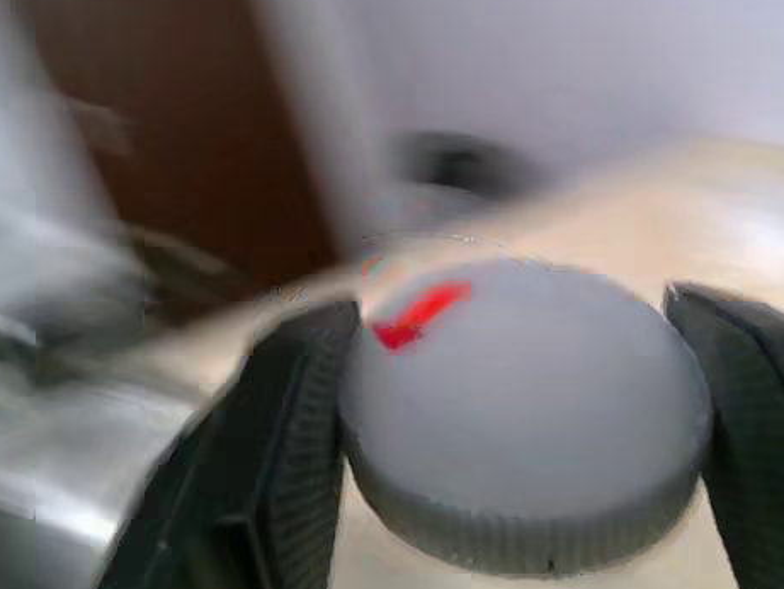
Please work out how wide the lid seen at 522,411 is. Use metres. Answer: 0.045 metres
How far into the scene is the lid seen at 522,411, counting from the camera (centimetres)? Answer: About 8.2 centimetres from the camera.
